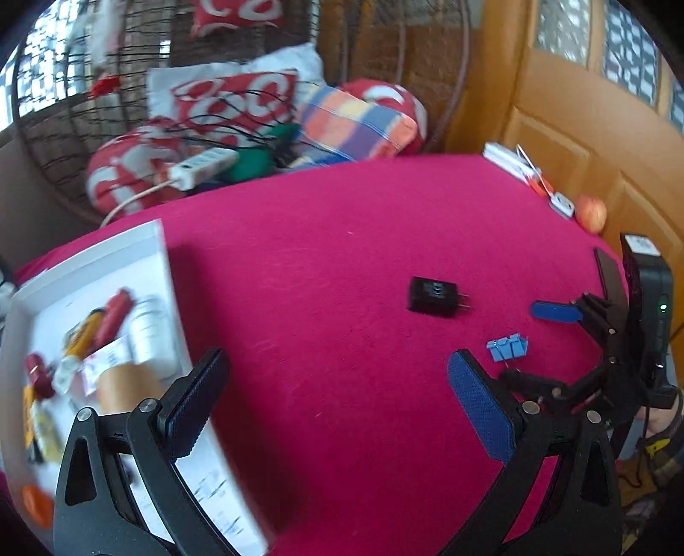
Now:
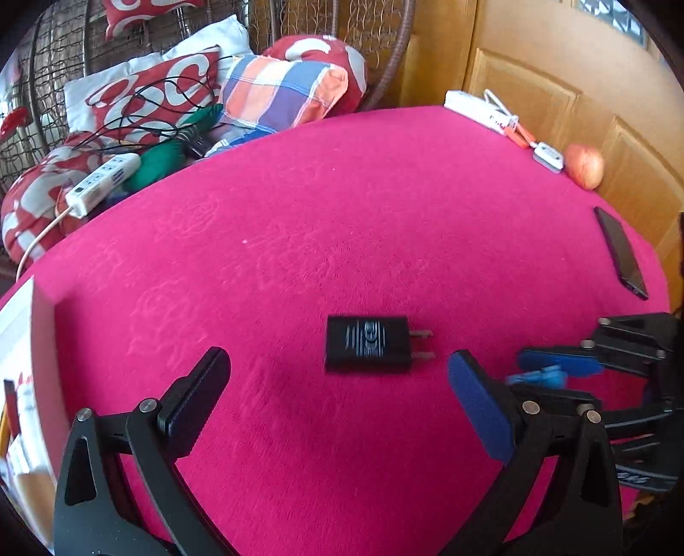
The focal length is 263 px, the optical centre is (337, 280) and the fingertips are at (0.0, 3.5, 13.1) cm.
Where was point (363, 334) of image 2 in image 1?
[433, 287]
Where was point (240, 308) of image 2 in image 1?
[351, 270]
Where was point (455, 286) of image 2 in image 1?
[482, 279]
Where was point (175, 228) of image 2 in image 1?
[291, 215]
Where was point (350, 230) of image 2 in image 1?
[418, 237]
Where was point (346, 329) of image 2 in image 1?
[423, 283]
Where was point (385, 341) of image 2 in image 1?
[445, 293]
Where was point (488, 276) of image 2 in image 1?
[504, 278]
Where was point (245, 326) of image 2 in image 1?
[356, 280]
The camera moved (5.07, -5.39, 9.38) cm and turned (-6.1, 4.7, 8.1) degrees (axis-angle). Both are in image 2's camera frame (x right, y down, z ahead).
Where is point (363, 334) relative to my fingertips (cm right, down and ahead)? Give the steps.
Match in image 1: (433, 287)
Lens distortion: small
Corrected for the turn = (433, 287) rotated by (6.1, -4.7, -8.1) degrees = (408, 247)
Shift in y = 247 − 334 = -87 px
Pixels from centre = 247 − 280 = -33 px
Depth = (focal length × move down − pixels from centre × move ahead) / shift = (263 × (-5.39) − (-33) × 9.38) / (-87) = (-1417.57 − (-309.54)) / (-87) = -1108.03 / (-87) = 12.7 cm
Right of the camera = (x − centre x) × depth / focal length = (363 − 337) × 12.7 / 263 = 1.3 cm
Down from the camera = (y − centre y) × depth / focal length = (334 − 280) × 12.7 / 263 = 2.6 cm
Offset = (right, down, depth) − fingertips = (1.3, 2.6, 12.7) − (0.0, 3.5, 13.1) = (1.3, -0.9, -0.4) cm
Between the fingers? yes
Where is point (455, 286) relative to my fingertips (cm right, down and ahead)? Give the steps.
Match in image 1: (482, 279)
Lens distortion: too large to triangulate
Depth by eye ≈ 17.0 cm
Right of the camera ≈ 8.2 cm
Down from the camera ≈ 0.5 cm
Offset = (right, down, depth) − fingertips = (8.2, 0.5, 17.0) − (0.0, 3.5, 13.1) = (8.2, -3.0, 3.9) cm
Between the fingers? no
